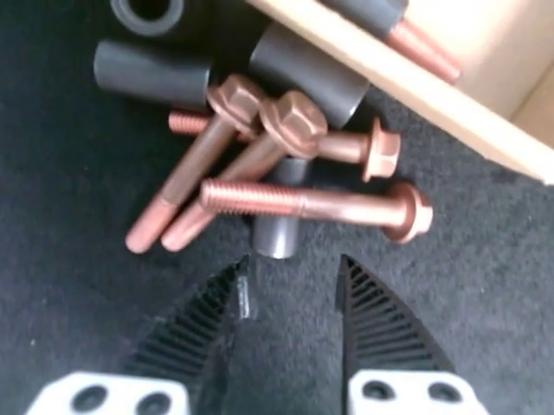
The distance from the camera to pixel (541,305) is 15.2 cm.
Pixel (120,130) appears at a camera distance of 14.2 cm.
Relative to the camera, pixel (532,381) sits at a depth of 16.1 cm.
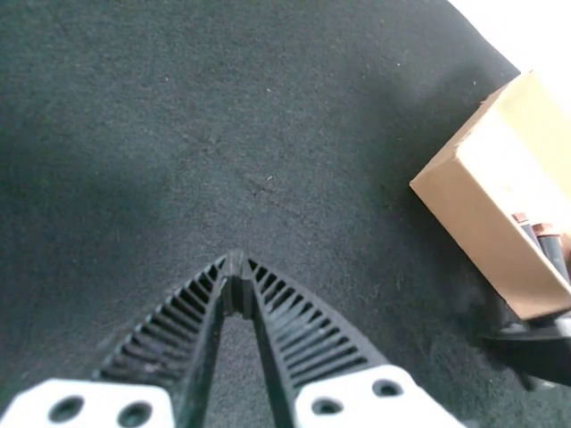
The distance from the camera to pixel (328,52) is 34.7 cm.
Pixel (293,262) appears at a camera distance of 25.1 cm.
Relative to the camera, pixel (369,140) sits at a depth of 32.3 cm.
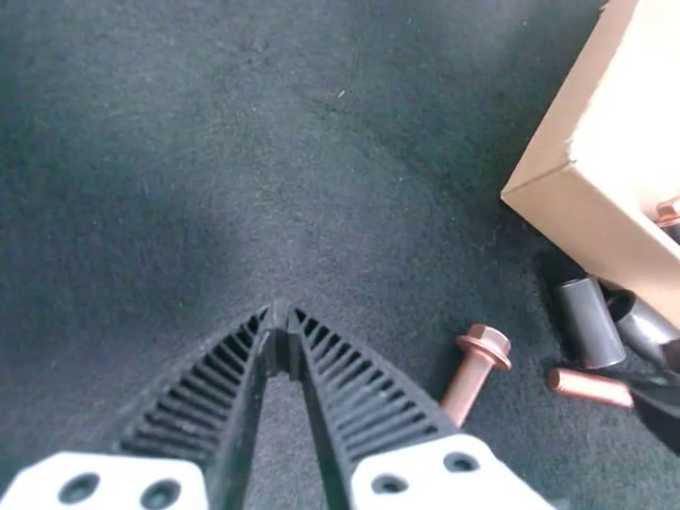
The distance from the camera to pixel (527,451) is 20.8 cm.
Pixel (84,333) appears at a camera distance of 17.6 cm.
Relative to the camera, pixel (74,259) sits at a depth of 18.3 cm.
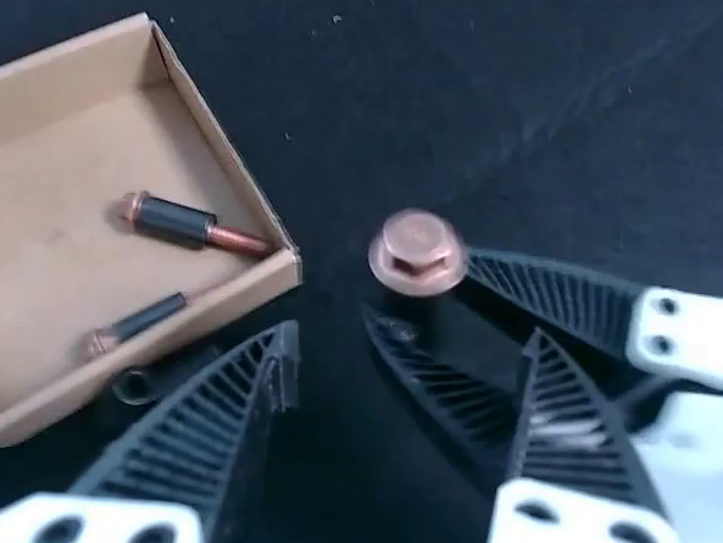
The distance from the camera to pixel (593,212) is 29.3 cm.
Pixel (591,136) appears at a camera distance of 31.1 cm.
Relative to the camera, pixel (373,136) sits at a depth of 31.6 cm.
